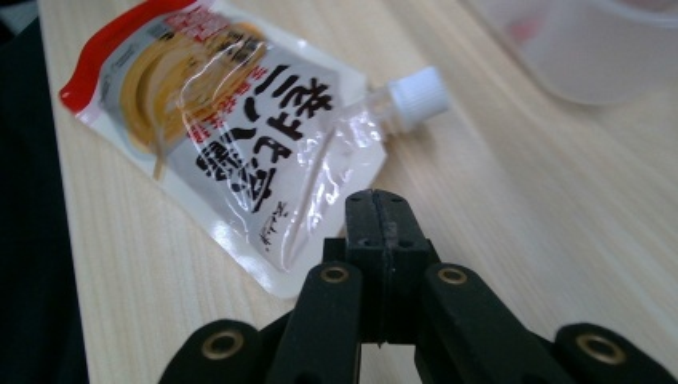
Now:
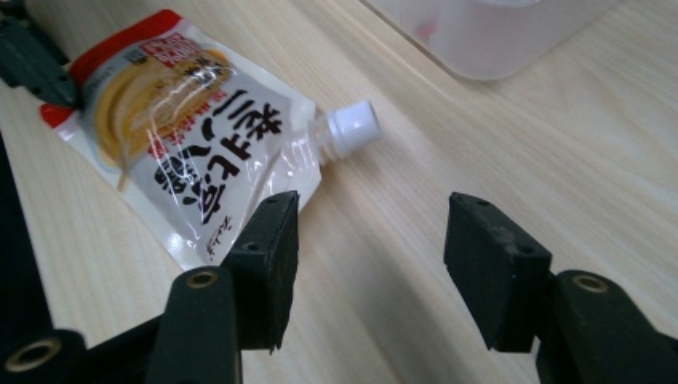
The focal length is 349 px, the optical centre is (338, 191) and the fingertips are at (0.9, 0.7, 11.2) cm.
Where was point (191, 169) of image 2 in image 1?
[236, 154]
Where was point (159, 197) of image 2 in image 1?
[202, 185]
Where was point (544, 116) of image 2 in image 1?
[652, 159]
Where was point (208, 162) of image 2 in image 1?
[254, 145]
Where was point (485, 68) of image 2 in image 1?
[586, 90]
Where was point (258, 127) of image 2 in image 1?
[307, 103]
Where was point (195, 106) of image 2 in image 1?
[233, 85]
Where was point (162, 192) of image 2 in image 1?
[205, 179]
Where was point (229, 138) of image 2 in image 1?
[276, 117]
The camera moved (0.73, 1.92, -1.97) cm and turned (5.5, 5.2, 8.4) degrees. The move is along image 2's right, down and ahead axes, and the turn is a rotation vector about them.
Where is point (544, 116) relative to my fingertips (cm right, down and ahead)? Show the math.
Same point in image 1: (652, 159)
Lens distortion: small
Without the rotation = (652, 159) rotated by (-5.5, -5.2, -8.4) degrees = (592, 154)
Disparity in x = 592 - 544 = 48 px
Pixels from centre = 592 - 338 = 254 px
Depth = (focal length * move right - pixels from centre * move ahead) / disparity = (349 * 0.73 - 254 * (-1.97)) / 48 = (254.77 - (-500.38)) / 48 = 755.15 / 48 = 15.7 cm
Right of the camera ~ 9.4 cm
Down from the camera ~ -3.5 cm
From the fingertips = (right, down, depth) - fingertips = (9.4, -3.5, 15.7) - (0.9, 0.7, 11.2) = (8.5, -4.2, 4.5) cm
Between the fingers? no
